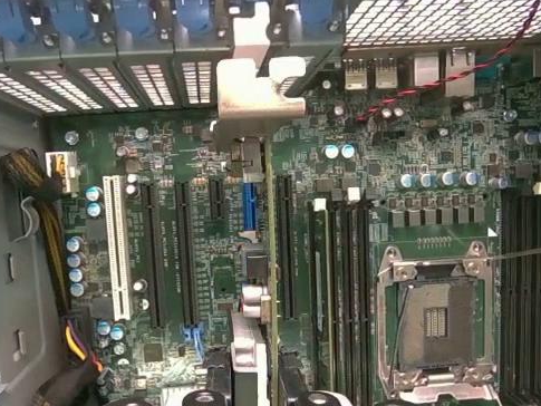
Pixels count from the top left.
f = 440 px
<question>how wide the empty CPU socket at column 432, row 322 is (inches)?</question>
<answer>About 3 in.</answer>
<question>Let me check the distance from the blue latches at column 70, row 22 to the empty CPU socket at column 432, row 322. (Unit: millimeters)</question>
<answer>About 262 mm.</answer>
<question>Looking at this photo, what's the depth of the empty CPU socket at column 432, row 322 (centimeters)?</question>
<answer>About 28 cm.</answer>
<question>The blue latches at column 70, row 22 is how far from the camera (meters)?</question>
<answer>About 0.14 m.</answer>
